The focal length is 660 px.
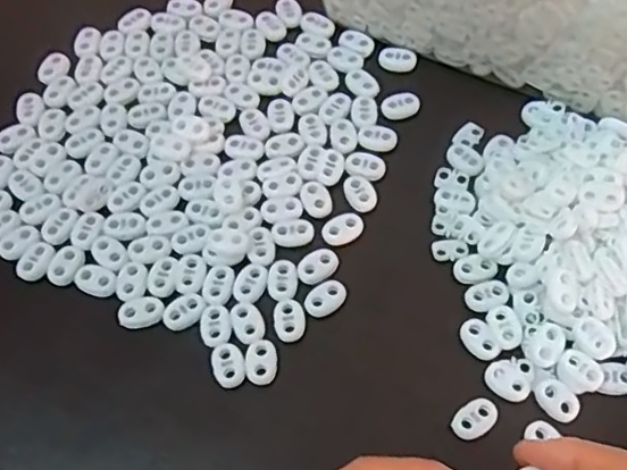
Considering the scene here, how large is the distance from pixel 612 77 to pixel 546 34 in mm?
43

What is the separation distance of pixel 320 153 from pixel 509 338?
0.487ft

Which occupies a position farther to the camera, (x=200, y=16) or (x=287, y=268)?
(x=200, y=16)

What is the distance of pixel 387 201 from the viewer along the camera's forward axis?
0.364 metres

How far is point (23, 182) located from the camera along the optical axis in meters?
0.380

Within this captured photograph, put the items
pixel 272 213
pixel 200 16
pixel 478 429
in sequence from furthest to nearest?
pixel 200 16 → pixel 272 213 → pixel 478 429

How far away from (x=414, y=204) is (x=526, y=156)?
0.067 meters

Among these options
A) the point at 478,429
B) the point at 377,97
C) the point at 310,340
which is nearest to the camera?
the point at 478,429

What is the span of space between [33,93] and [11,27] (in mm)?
88

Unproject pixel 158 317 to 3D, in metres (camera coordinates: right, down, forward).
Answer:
(-0.078, 0.042, 0.332)

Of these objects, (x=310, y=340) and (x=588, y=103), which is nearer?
(x=310, y=340)

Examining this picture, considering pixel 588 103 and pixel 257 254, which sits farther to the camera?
pixel 588 103

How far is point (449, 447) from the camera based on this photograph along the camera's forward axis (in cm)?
29.3

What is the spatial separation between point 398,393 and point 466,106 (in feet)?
0.597

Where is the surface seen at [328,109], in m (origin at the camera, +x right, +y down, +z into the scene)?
(0.010, -0.071, 0.397)

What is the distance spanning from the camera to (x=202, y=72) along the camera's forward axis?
0.413 meters

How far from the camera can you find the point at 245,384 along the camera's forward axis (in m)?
0.313

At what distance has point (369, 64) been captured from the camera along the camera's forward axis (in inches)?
16.43

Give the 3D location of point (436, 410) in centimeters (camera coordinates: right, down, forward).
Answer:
(5.9, 8.3, 30.1)

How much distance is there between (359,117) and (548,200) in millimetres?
120

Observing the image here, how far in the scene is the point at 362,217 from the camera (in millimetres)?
361

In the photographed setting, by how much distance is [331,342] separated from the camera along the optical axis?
12.80 inches

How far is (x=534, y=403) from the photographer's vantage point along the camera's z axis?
0.301 metres
